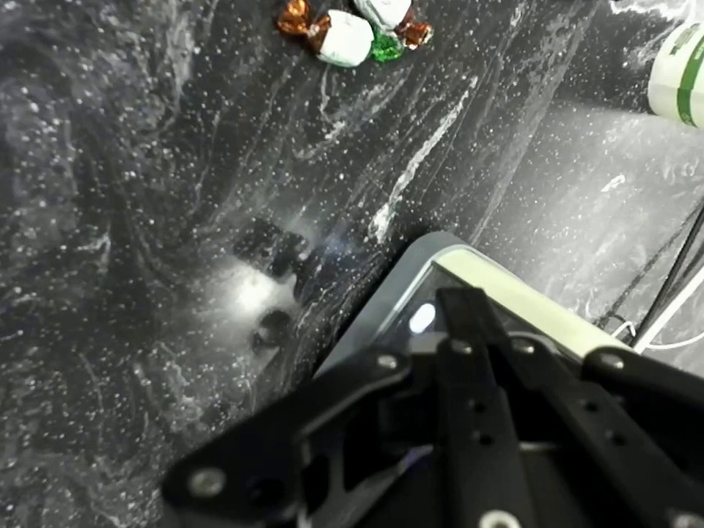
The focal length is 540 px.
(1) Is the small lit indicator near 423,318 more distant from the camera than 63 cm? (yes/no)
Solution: No
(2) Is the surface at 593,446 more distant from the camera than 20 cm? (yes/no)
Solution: No
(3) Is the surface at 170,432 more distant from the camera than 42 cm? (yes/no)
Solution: No
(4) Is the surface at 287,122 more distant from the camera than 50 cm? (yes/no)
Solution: No
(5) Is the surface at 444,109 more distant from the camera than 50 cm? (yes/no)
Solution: No
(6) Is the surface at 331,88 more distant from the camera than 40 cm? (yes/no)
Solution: No
